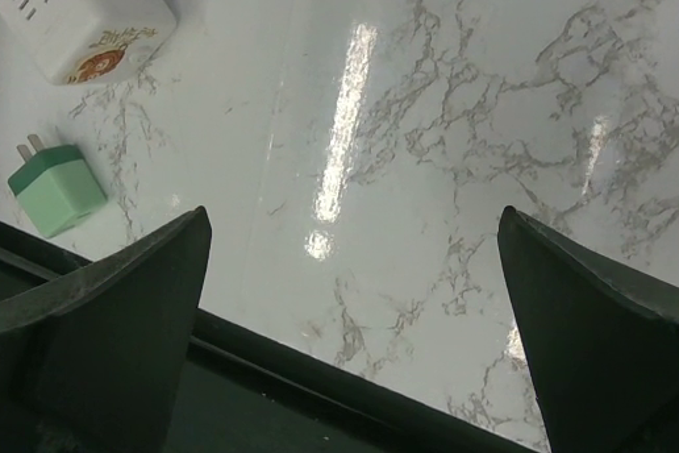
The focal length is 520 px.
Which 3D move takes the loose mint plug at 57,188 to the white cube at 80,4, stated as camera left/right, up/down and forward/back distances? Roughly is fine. 5 cm to the right, 9 cm up and 7 cm back.
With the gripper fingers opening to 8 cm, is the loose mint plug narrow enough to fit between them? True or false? True.
